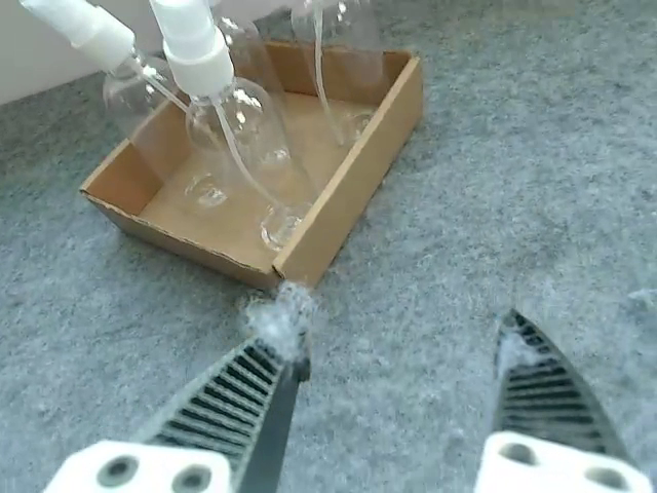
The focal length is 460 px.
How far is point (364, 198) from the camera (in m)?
0.25
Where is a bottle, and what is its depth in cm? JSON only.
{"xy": [231, 107], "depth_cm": 18.6}
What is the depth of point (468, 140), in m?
0.27
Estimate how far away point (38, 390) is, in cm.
24.8
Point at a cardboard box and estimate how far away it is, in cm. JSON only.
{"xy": [222, 240], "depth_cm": 27.2}
